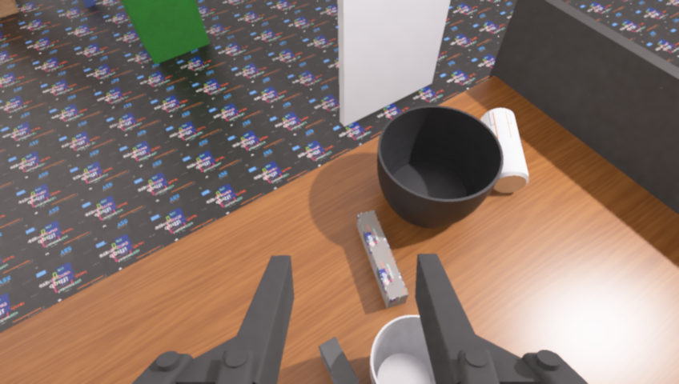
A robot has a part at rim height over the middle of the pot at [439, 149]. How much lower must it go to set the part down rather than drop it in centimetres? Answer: 10.1cm
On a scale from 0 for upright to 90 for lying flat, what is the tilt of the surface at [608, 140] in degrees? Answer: 0°
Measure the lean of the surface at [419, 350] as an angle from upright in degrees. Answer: 11°
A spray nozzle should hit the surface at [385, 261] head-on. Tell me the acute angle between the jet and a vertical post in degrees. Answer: 0°
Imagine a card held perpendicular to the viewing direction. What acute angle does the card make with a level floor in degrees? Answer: 34°
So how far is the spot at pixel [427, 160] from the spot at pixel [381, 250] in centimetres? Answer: 19.2cm
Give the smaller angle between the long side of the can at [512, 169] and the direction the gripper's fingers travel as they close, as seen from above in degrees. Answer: 86°
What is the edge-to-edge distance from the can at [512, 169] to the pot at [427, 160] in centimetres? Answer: 1.9cm
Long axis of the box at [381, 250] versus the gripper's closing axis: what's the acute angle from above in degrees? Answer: 73°
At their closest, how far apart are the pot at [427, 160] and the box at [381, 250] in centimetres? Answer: 2.2cm
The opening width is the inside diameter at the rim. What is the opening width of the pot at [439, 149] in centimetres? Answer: 15.6cm
